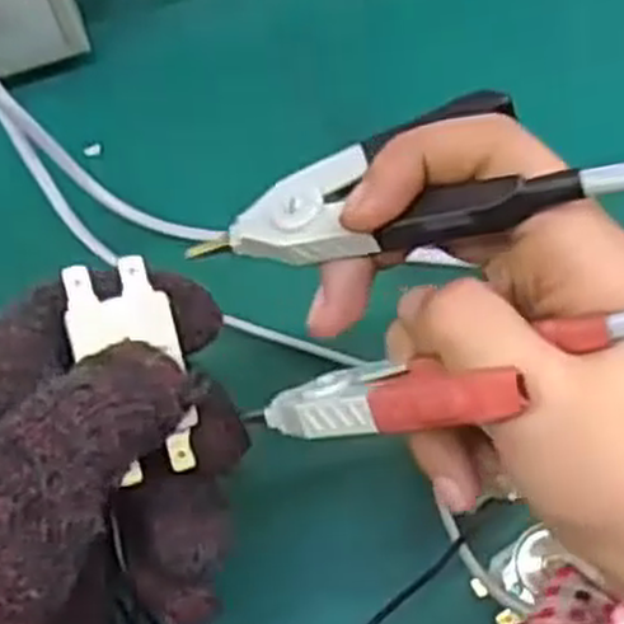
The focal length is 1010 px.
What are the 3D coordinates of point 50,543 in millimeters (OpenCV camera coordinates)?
(-61, 54, 237)

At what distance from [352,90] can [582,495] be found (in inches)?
13.38

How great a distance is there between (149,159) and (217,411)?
24.0cm

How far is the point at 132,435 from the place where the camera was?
249 millimetres

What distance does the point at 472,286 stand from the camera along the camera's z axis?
234 mm

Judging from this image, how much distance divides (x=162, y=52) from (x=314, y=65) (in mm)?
76

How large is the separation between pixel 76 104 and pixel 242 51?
0.292 ft

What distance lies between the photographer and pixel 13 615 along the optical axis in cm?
23.8

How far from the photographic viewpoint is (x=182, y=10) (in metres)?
0.53

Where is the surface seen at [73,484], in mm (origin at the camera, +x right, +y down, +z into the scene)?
(-56, 41, 238)

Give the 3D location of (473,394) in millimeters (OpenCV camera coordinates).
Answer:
(35, 18, 218)

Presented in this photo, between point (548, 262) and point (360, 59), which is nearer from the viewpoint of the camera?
point (548, 262)

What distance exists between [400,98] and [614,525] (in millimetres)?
338

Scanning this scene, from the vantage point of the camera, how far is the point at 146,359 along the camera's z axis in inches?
10.36

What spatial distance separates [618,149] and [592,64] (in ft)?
0.15

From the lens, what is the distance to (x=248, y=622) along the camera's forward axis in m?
0.35

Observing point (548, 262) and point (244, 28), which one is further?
point (244, 28)

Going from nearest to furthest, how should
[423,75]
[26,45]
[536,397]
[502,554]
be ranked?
1. [536,397]
2. [502,554]
3. [26,45]
4. [423,75]

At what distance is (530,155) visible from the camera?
24.0cm

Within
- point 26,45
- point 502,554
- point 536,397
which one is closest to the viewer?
point 536,397

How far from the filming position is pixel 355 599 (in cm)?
35.6

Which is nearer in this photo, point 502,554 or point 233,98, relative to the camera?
point 502,554

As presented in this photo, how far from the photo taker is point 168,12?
1.735 ft
